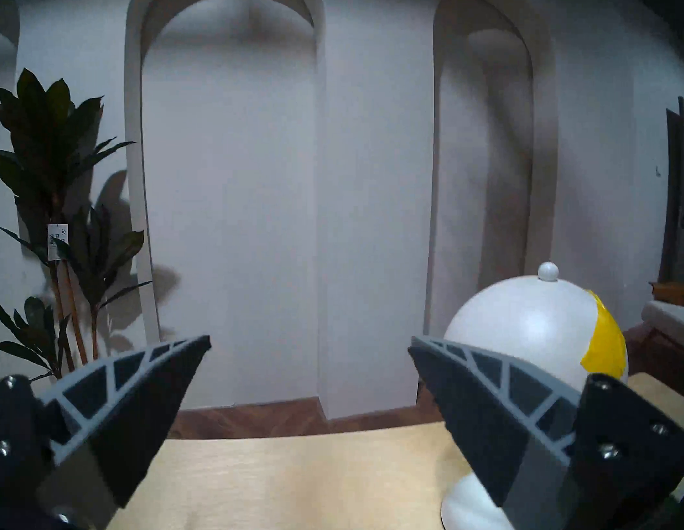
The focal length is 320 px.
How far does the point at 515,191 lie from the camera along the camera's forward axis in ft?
6.576

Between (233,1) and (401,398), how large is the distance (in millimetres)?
2325

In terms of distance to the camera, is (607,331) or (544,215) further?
(544,215)

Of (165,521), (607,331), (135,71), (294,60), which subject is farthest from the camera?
(294,60)

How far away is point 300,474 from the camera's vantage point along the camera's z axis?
431 mm

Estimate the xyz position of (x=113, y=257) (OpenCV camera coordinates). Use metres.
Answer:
(-0.872, -0.026, 1.094)

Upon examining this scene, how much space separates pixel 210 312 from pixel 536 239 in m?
2.076

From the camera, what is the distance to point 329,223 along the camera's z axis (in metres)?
1.560

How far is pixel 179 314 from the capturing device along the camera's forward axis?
155.2 cm

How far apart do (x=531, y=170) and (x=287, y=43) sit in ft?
5.564

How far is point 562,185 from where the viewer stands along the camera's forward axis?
6.179 feet

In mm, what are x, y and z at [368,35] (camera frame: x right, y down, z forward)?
(141, -1104, 1400)

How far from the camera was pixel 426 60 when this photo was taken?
1.502 metres

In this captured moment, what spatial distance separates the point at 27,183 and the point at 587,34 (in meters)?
3.128

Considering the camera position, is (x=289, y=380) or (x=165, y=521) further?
(x=289, y=380)

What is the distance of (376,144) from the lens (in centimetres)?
153.5

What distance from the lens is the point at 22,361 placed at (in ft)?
3.863

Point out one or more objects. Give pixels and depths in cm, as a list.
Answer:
- lamp (527, 335): 24.2 cm
